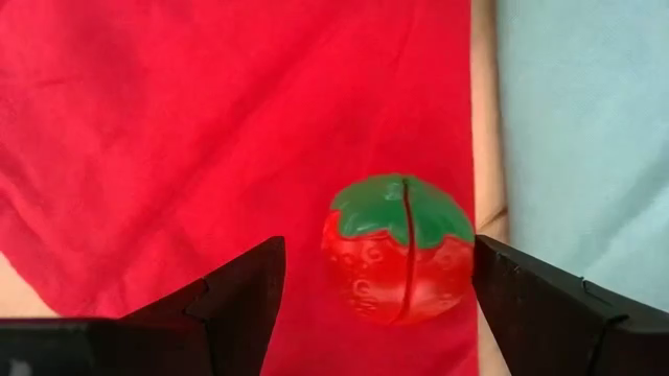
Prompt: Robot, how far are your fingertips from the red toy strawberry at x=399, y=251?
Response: 2.6 centimetres

